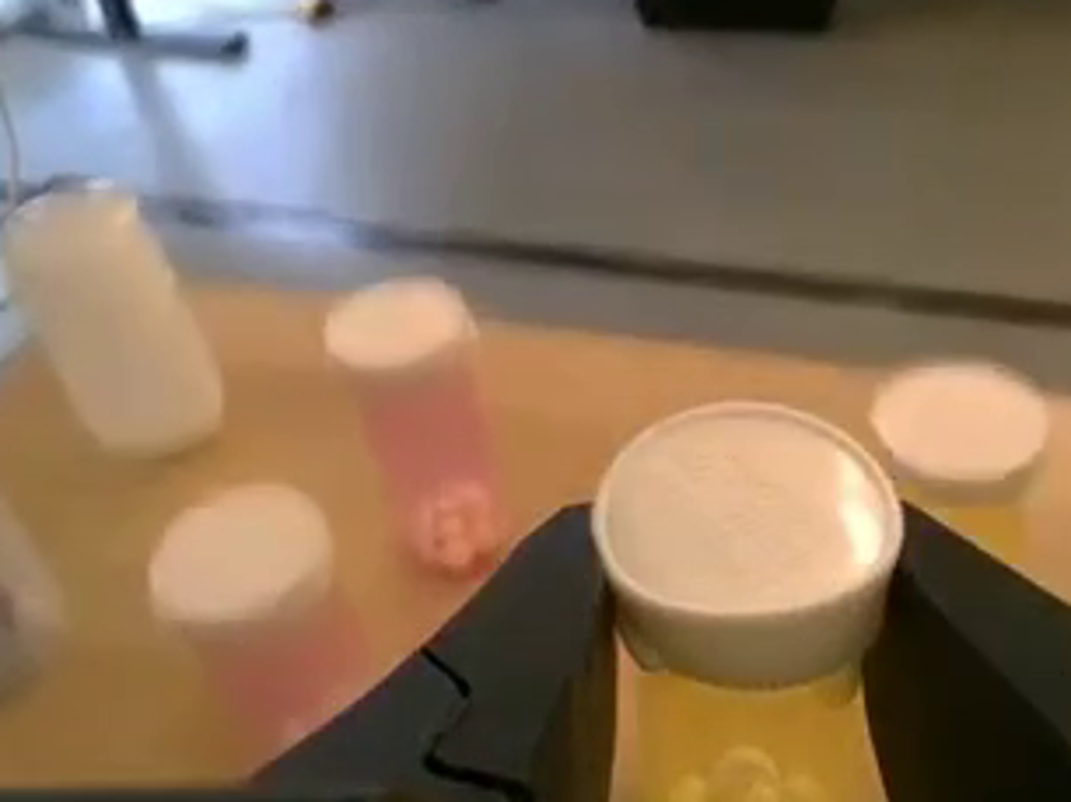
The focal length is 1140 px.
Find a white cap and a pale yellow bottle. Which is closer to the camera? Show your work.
White cap: at (747, 506), depth ≈ 9.3 cm
Pale yellow bottle: at (957, 411), depth ≈ 17.4 cm
Depths: 9.3 < 17.4
Answer: white cap
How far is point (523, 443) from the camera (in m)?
0.270
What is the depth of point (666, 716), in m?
0.096
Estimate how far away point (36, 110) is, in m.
2.797
